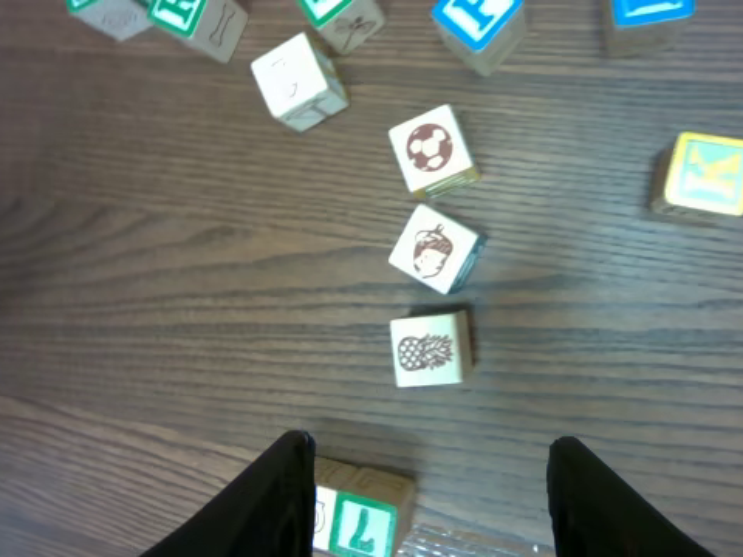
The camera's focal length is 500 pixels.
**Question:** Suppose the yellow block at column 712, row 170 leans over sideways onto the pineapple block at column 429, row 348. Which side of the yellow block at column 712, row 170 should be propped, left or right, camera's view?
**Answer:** left

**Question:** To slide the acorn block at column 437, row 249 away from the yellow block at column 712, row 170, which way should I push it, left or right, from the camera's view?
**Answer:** left

